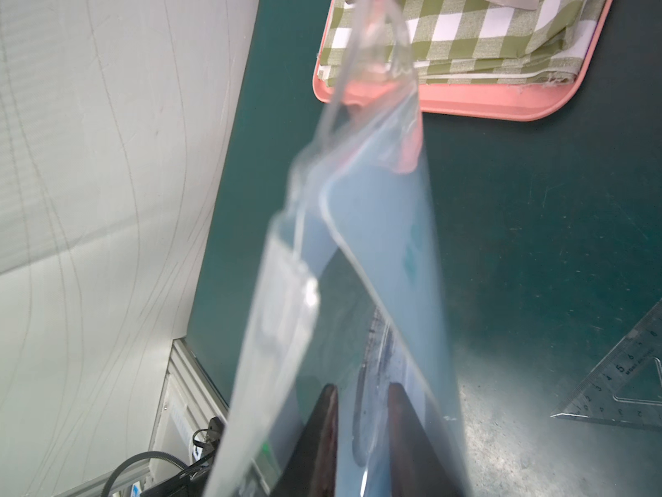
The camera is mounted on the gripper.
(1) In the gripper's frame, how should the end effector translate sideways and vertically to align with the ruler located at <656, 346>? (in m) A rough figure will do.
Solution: 0.20 m to the right / 0.05 m down
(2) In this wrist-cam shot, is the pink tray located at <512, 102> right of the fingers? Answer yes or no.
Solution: Yes
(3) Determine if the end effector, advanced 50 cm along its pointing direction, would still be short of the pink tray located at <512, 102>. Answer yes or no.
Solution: No
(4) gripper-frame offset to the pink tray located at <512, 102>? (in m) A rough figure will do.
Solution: 0.13 m to the right / 0.08 m up / 0.21 m forward
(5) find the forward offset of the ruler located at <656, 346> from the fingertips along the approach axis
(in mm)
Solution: 76 mm
